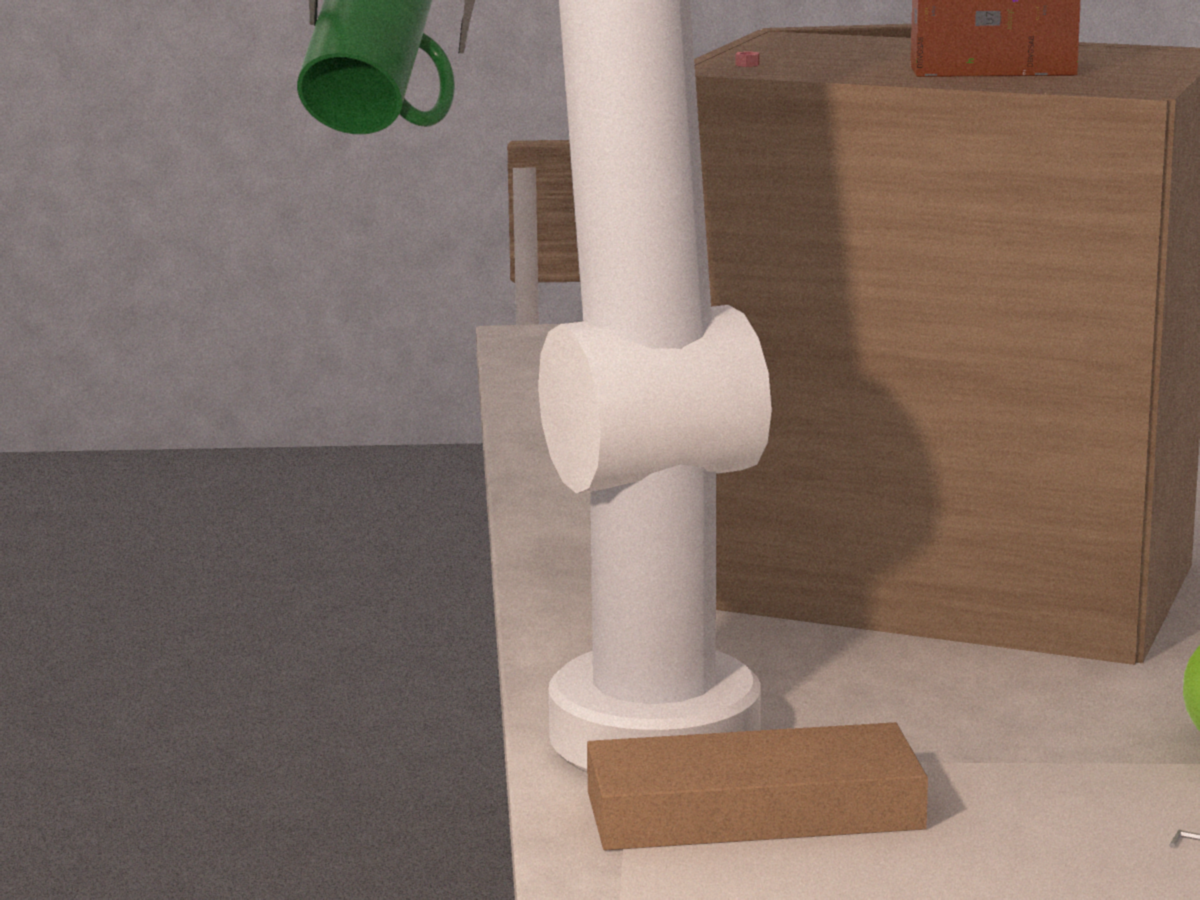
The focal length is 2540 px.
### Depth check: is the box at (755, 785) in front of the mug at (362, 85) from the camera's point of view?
Yes.

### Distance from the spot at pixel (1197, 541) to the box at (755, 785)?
~0.52 m.

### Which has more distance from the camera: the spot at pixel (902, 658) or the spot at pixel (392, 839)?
The spot at pixel (392, 839).

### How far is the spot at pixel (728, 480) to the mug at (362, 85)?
~0.37 m.

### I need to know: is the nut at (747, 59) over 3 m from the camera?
No.

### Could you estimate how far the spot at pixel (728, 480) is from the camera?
~1.49 m.

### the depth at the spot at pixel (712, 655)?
~1.31 m.

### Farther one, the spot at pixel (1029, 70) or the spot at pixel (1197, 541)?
The spot at pixel (1197, 541).

